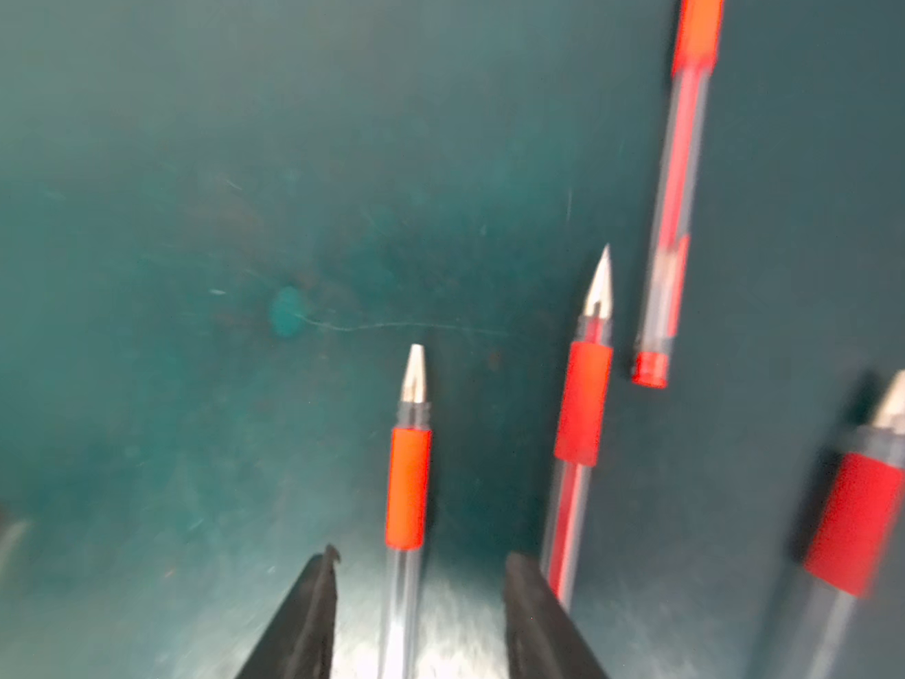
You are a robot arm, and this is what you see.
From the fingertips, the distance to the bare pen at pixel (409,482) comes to 1.4 inches.
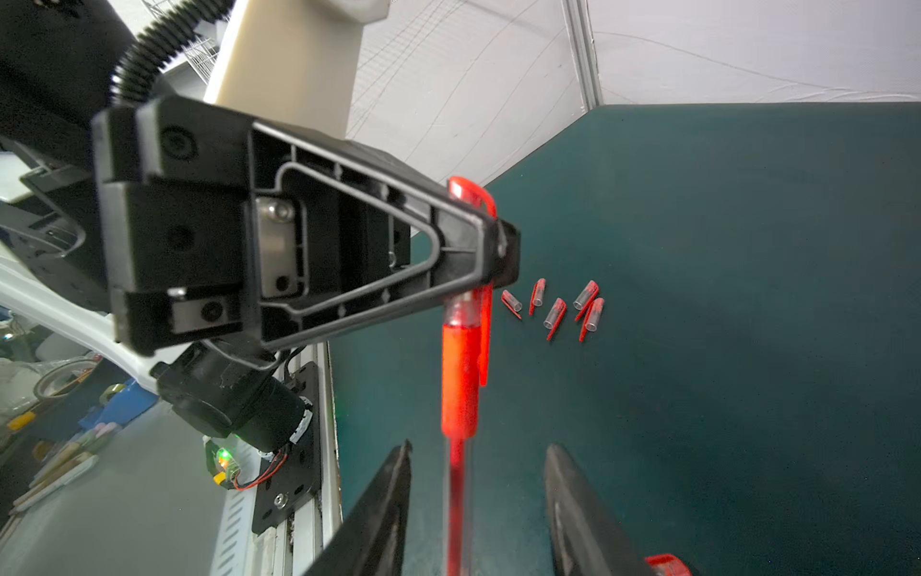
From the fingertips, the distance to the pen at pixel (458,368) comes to 1.2 inches.
